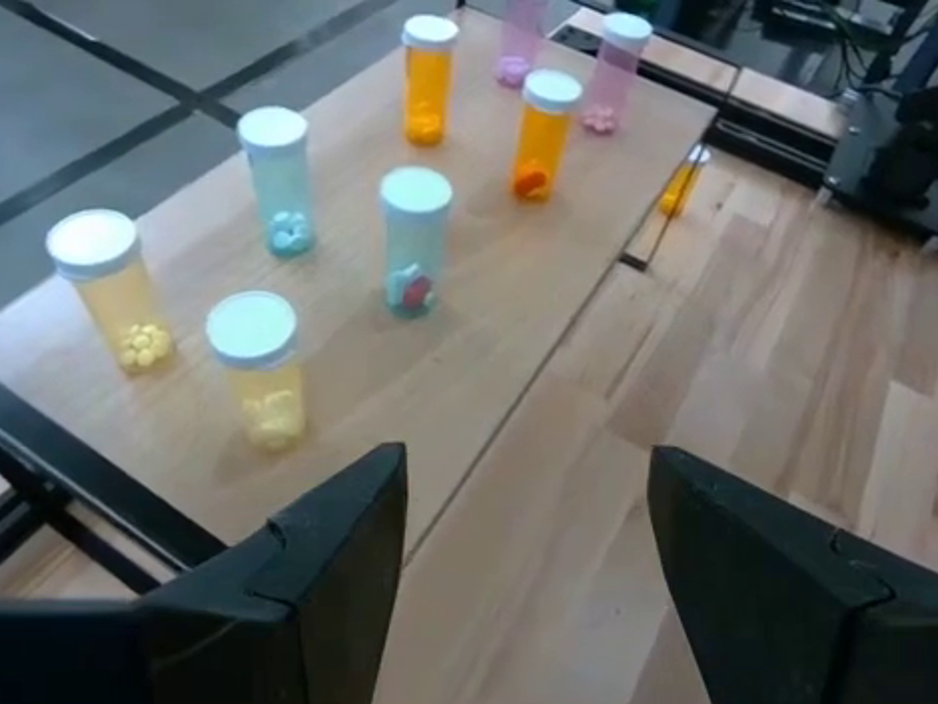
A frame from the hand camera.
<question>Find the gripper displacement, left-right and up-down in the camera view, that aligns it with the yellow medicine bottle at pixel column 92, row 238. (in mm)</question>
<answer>left: 136 / up: 23</answer>
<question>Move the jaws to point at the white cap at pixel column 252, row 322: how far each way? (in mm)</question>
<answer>left: 80 / up: 0</answer>
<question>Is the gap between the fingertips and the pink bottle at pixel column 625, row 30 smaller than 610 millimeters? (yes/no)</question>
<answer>yes</answer>
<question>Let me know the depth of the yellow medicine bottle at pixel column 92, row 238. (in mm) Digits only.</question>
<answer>208</answer>
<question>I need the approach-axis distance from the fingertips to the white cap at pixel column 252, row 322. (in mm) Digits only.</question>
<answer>92</answer>
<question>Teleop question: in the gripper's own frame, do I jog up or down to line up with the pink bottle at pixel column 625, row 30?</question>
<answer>up</answer>
